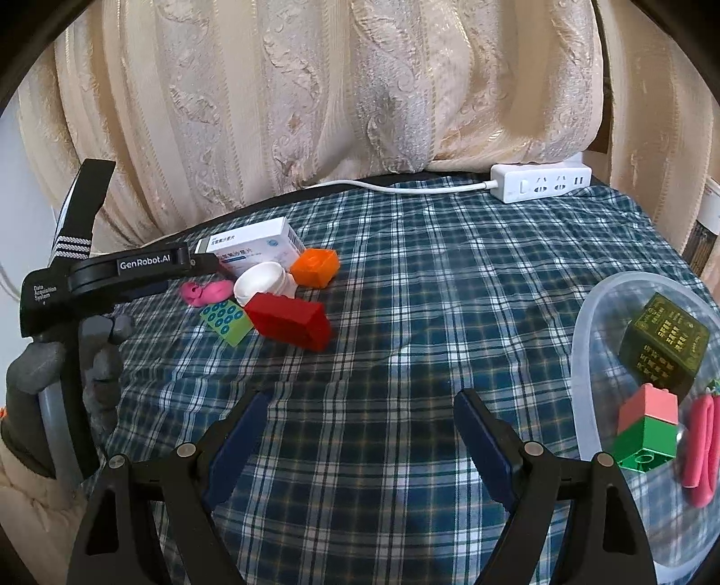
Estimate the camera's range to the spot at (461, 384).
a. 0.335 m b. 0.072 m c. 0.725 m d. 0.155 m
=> d
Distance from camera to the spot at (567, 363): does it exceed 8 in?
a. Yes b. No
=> b
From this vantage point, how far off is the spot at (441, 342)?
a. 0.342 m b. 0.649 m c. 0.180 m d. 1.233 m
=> c
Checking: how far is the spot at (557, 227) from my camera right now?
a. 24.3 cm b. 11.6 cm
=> a
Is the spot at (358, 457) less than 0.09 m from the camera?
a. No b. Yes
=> a
